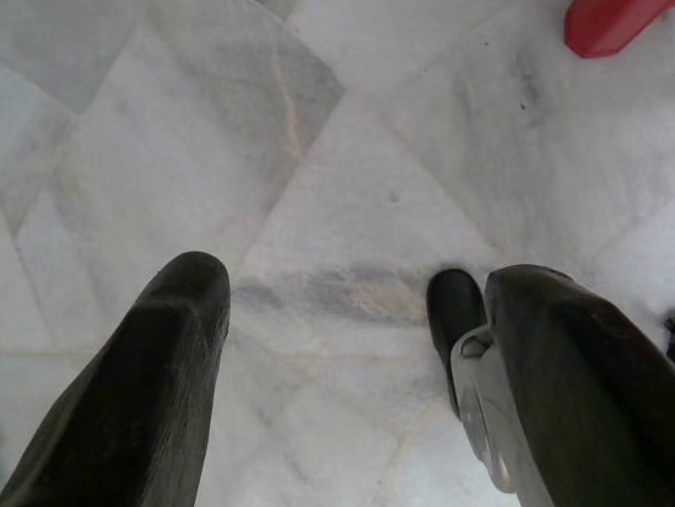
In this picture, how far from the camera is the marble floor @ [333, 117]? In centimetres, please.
Maybe 65.0 centimetres.
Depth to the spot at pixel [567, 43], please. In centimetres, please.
Estimated at 60.7 centimetres.
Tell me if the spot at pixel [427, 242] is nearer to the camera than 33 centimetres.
No.
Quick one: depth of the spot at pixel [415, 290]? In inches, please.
The spot at pixel [415, 290] sits about 25.0 inches away.
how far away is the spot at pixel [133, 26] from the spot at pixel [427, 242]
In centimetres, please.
Around 51.8 centimetres, point to point.
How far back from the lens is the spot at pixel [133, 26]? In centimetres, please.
Looks like 70.0 centimetres.
